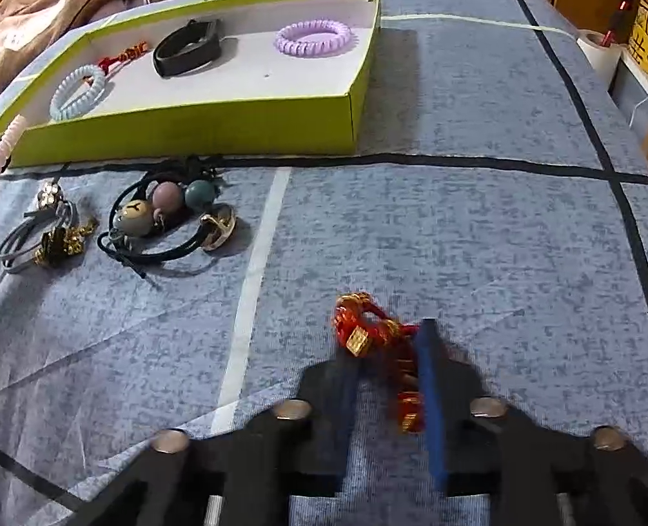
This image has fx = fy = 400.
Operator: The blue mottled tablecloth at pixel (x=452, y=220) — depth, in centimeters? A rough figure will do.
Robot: 15
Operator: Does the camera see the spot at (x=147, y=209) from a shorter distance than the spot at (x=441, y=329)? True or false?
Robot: False
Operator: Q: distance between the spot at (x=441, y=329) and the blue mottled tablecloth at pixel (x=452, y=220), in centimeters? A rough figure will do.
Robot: 5
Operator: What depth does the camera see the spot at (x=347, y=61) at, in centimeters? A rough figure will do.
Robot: 22
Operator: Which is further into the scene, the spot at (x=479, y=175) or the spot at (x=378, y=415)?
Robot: spot at (x=479, y=175)
